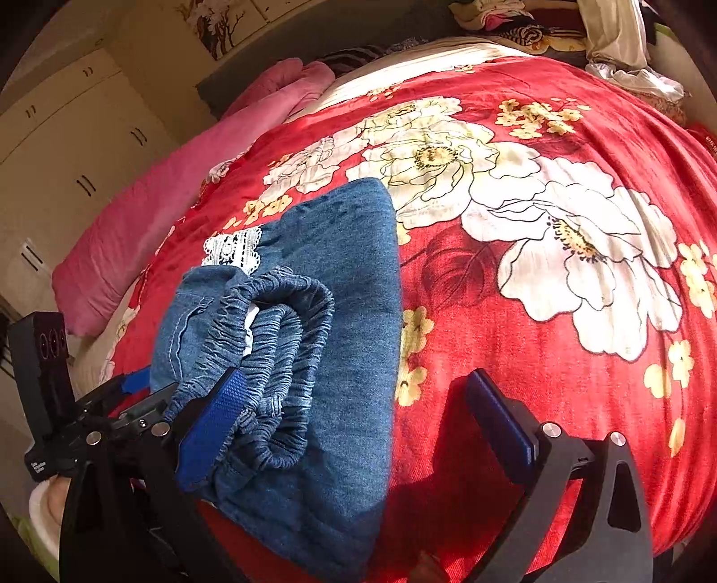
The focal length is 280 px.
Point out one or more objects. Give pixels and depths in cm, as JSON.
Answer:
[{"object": "elastic waistband", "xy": [278, 323], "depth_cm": 13.8}, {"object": "pink quilt", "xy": [148, 215], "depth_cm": 54.8}]

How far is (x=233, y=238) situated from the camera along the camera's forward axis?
0.203 m

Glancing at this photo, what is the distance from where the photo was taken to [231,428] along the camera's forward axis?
0.301ft

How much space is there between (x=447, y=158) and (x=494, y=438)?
21.2 cm

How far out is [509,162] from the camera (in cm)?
16.9

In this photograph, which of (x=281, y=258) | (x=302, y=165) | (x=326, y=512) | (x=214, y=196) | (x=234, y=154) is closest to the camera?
(x=326, y=512)

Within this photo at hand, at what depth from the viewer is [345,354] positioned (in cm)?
12.8

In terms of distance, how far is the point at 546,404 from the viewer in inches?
3.34

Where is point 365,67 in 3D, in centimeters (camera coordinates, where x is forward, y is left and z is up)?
(102.0, -4.4, 112.5)

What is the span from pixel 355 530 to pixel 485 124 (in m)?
0.326

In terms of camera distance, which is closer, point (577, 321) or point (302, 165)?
point (577, 321)

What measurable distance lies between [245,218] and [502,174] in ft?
0.975

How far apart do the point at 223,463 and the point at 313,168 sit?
1.010 feet

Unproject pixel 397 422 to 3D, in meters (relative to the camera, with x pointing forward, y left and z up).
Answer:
(0.112, -0.018, -0.057)

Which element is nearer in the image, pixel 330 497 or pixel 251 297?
pixel 330 497

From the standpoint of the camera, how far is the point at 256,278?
13.7 cm

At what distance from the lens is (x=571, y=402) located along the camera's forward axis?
0.261 feet

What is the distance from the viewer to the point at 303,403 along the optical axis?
0.119m
